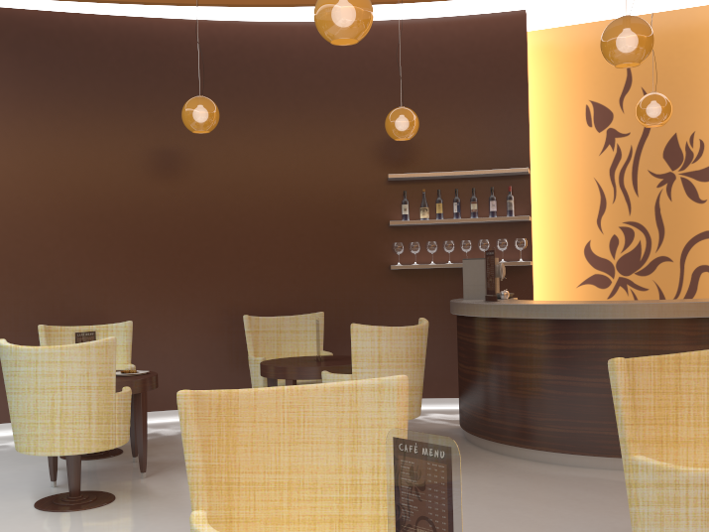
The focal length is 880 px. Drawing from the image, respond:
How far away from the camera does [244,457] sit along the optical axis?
8.87 ft

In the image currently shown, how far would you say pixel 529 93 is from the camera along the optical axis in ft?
30.4

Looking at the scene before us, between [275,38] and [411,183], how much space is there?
75.6 inches

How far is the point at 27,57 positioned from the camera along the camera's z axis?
7881mm

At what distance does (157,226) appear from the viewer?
325 inches

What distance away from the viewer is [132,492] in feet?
18.0

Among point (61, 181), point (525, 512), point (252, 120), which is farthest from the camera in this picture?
point (252, 120)

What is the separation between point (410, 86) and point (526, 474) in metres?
4.30

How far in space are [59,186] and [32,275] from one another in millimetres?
846

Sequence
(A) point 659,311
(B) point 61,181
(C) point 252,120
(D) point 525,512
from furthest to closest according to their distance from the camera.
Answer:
(C) point 252,120 > (B) point 61,181 > (A) point 659,311 > (D) point 525,512

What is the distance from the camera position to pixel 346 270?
8617mm

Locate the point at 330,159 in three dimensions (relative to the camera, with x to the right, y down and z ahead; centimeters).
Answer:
(-23, -104, 862)

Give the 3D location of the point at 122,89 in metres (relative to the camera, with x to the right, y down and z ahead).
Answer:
(-2.16, -1.64, 8.18)

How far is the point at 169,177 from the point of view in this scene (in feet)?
27.2

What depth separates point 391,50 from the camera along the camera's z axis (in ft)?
28.4

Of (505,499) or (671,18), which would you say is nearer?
(505,499)

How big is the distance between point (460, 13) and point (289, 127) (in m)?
2.05

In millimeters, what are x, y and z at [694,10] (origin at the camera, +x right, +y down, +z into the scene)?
(3257, -2444, 8609)

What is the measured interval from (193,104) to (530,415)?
11.3 ft

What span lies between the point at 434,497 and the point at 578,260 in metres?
7.62

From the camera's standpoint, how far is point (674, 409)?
11.3 feet

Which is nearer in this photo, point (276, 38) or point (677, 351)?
point (677, 351)

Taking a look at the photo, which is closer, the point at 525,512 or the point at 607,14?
the point at 525,512
